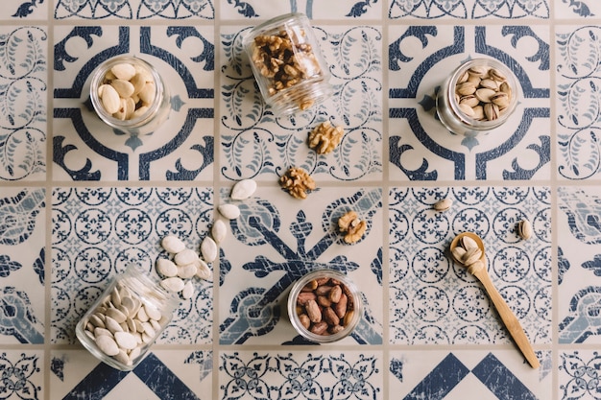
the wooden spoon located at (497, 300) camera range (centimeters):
80.6
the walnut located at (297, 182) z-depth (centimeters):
80.4
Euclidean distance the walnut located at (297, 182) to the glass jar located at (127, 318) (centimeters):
18.5
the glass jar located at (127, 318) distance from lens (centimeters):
77.1
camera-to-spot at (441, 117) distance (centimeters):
80.9
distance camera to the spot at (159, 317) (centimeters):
78.4
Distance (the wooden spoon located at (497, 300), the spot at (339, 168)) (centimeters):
18.0
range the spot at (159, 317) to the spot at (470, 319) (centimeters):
27.0
